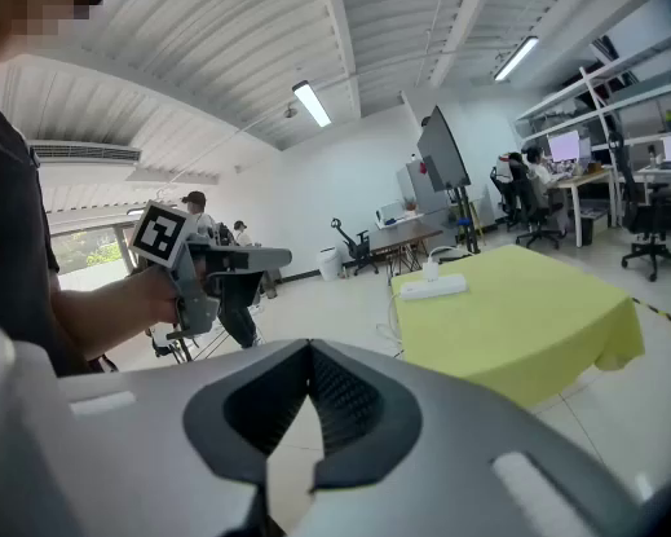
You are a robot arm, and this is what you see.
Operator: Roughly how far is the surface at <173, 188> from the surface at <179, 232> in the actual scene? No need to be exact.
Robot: ~4.7 metres
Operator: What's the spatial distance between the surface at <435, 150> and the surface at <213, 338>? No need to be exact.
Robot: Around 3.4 metres, point to point.
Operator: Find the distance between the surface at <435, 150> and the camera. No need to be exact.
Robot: Close to 1.7 metres.
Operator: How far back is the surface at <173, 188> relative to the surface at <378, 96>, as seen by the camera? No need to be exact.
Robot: 0.4 metres more distance.
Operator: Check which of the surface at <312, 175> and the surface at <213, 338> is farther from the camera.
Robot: I think the surface at <312, 175>.
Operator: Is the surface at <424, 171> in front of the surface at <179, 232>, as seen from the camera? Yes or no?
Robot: No
